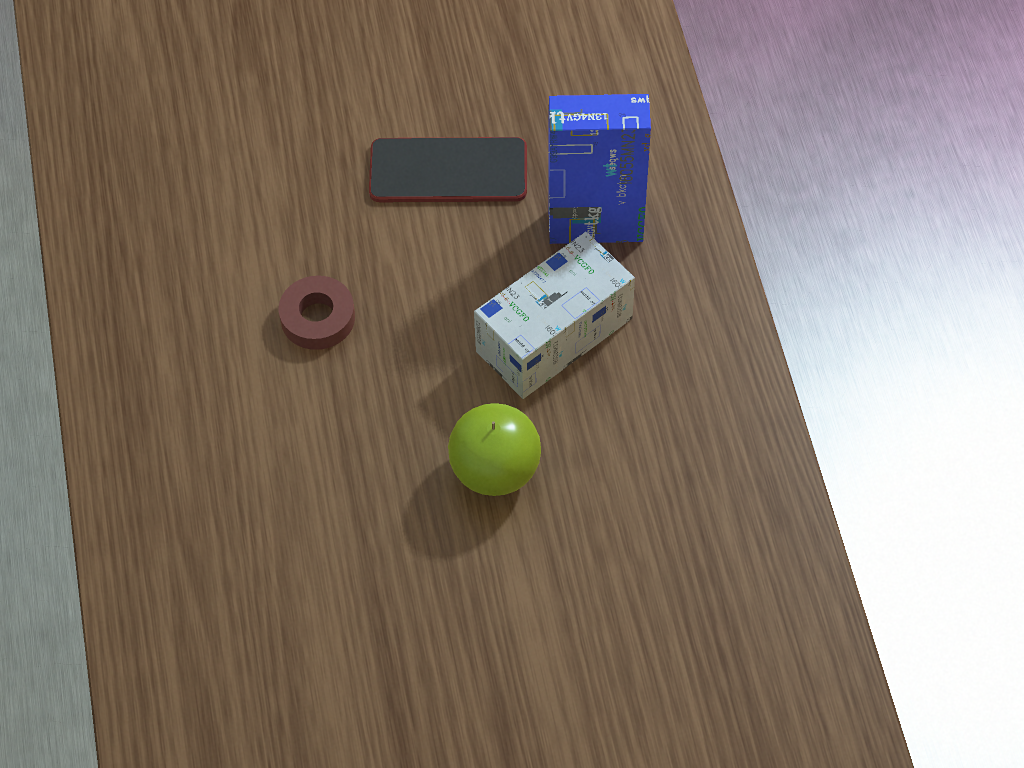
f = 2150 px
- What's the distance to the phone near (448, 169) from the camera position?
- Around 2.08 m
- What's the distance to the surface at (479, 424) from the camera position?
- Around 1.86 m
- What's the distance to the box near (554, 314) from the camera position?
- Around 1.92 m
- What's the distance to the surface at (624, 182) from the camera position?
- Around 1.96 m
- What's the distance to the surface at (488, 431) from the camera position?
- Around 1.86 m
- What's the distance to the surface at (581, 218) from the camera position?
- Around 2.01 m
